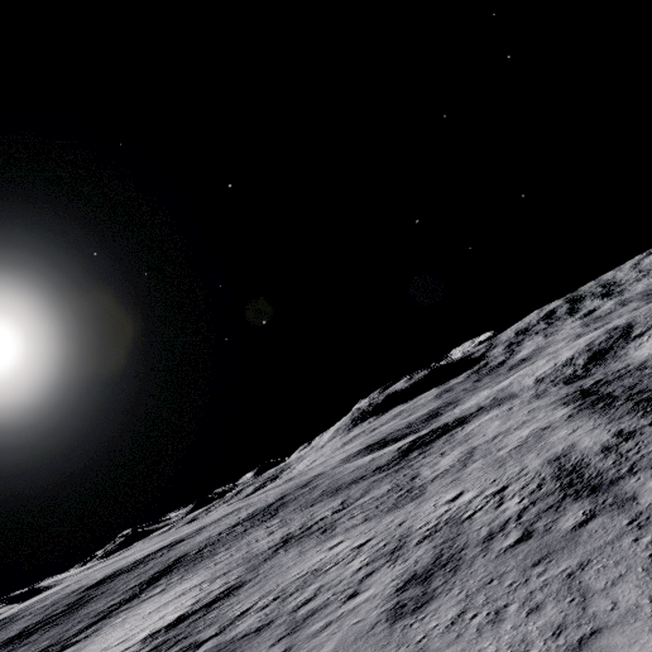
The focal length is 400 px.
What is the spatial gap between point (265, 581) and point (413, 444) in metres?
27.5

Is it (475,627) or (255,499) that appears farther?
(255,499)

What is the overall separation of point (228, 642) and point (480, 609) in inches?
489

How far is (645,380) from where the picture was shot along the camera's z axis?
2641 cm

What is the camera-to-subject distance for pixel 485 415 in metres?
45.5

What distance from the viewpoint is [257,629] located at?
18.0 meters

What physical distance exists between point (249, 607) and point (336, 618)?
28.4ft

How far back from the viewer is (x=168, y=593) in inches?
1355

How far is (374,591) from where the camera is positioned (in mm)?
15807

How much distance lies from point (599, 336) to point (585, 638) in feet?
185

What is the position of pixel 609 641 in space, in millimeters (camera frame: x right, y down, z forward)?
(5384, 5968, 7961)

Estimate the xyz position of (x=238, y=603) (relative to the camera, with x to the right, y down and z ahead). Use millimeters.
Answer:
(-4807, 15224, 23242)

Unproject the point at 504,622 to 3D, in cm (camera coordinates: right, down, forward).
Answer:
(432, 713, 1013)

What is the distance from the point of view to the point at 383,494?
31.6 m

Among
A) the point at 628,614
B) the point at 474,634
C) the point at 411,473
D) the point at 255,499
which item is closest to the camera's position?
the point at 628,614

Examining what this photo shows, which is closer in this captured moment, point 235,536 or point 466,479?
point 466,479

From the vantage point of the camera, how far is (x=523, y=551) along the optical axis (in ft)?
43.1

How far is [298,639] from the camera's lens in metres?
15.0

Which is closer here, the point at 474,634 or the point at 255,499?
the point at 474,634

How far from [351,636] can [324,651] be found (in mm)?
964

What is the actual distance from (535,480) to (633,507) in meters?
6.62

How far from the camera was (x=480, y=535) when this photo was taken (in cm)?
1608

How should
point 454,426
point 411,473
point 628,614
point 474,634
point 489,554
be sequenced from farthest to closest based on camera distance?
point 454,426 > point 411,473 > point 489,554 > point 474,634 > point 628,614
